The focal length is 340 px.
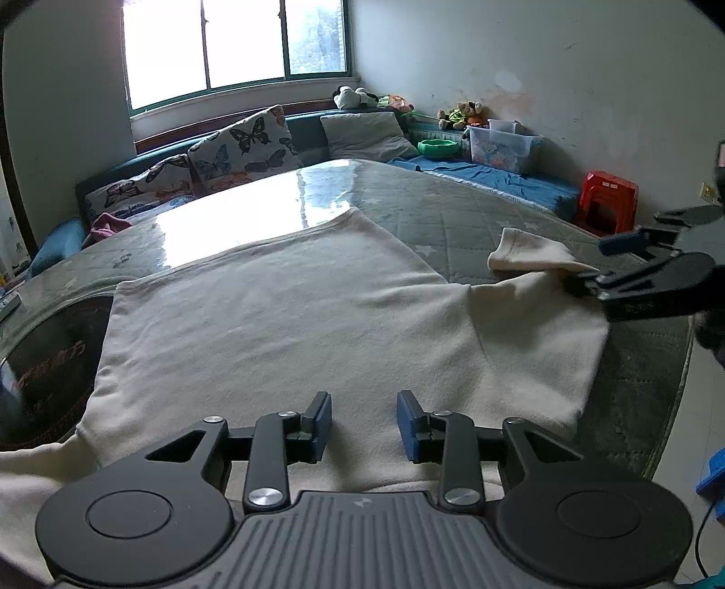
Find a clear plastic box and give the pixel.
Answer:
[500, 145]

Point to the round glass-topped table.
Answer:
(476,212)

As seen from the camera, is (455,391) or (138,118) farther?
(138,118)

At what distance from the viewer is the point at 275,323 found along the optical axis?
231mm

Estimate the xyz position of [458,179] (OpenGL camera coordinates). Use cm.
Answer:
(48.2, 70.8, -157.6)

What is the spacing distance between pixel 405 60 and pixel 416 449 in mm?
2884

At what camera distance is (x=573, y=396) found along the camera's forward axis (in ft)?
0.53

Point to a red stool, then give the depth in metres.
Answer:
[607,201], 1.256 metres

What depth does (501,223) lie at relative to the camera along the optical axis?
0.37 m

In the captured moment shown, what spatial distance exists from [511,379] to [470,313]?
0.05 meters

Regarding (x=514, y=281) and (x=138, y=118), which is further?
(x=138, y=118)

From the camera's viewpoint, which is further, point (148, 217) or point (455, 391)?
point (148, 217)

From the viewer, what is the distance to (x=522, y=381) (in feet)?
0.57

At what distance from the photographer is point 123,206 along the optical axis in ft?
4.27

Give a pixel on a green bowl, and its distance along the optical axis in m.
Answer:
(437, 149), 1.889 m

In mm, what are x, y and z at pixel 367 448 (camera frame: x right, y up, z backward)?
(2, -62, -150)

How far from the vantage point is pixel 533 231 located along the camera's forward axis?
1.165 feet

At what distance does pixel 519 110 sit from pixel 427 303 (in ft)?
6.96

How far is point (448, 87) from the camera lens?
1.96 metres

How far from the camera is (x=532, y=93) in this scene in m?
1.51

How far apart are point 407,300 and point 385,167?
46.2 centimetres
